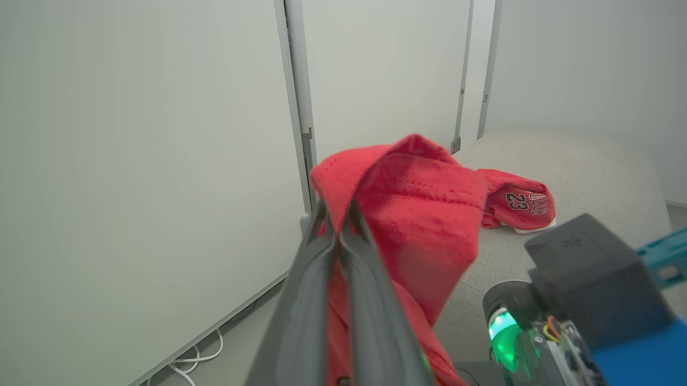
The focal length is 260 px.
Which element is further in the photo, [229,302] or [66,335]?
[229,302]

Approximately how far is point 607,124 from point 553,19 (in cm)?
48.0

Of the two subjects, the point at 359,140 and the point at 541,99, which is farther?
the point at 541,99

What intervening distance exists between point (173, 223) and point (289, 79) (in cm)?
43.6

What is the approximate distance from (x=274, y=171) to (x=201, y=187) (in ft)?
0.620

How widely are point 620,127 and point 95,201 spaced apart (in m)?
1.641

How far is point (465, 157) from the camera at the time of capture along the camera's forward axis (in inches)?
33.86

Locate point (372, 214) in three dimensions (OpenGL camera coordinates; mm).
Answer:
(11, -11, -99)

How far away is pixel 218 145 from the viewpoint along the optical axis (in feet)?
1.891

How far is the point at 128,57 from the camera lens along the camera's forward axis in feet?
1.398

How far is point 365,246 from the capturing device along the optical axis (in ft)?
0.250

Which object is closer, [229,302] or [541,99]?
[229,302]

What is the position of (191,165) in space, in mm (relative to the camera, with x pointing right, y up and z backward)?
(-316, 39, -545)

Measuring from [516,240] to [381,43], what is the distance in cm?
72.2

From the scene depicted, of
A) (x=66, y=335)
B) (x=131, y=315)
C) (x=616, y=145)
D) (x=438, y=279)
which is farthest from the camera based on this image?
(x=616, y=145)

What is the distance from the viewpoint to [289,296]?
0.207ft

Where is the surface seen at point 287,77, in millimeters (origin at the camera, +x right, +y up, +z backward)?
(-140, 272, -667)

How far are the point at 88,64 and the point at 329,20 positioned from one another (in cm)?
54.4

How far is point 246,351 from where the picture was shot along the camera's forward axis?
688 mm

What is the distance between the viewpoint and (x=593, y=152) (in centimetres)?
81.1

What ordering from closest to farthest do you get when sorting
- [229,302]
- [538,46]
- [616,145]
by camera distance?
[229,302] < [616,145] < [538,46]

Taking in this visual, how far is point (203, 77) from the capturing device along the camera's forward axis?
1.711 ft

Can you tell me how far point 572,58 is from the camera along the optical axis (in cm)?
102.3
